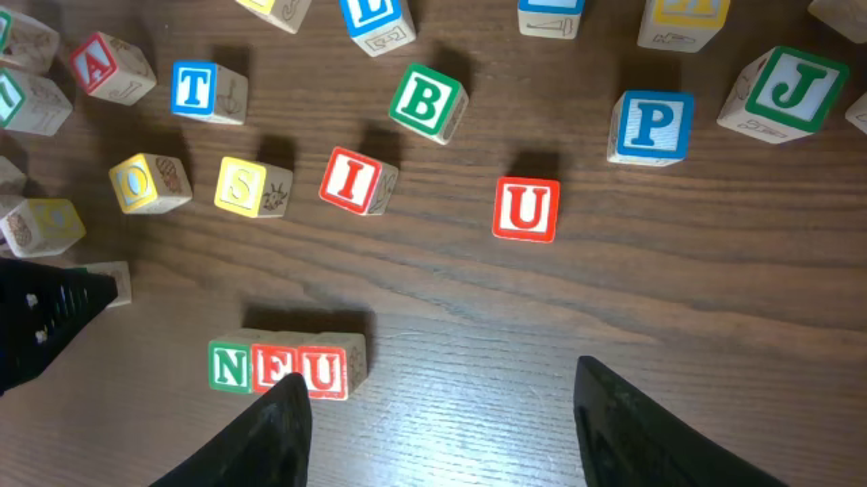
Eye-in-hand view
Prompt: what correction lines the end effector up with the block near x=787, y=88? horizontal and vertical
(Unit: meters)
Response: right: 0.152; up: 0.053

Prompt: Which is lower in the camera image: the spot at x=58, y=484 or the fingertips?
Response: the spot at x=58, y=484

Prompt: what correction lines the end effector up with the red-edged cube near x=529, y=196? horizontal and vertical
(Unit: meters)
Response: right: 0.048; up: 0.002

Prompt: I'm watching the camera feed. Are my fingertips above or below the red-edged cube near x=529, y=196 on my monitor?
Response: below

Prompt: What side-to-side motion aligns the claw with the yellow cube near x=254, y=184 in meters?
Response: left: 0.101

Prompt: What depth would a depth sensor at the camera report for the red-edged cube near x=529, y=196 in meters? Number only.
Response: 0.215

